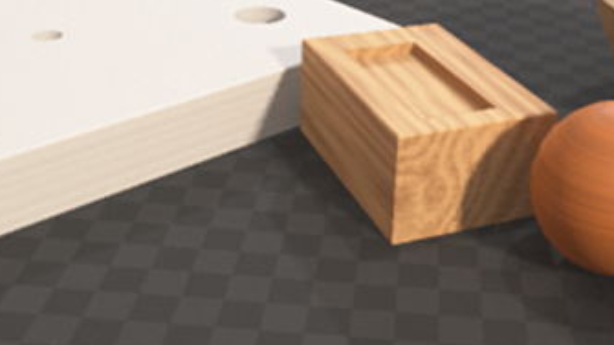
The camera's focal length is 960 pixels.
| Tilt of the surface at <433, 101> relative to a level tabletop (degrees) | 0 degrees |
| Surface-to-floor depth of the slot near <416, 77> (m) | 0.004 metres |
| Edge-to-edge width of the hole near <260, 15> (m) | 0.017 metres |
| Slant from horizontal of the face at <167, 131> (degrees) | 90 degrees |
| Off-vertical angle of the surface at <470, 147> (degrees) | 0 degrees |
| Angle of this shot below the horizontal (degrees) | 29 degrees |
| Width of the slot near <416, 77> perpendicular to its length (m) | 0.022 metres |
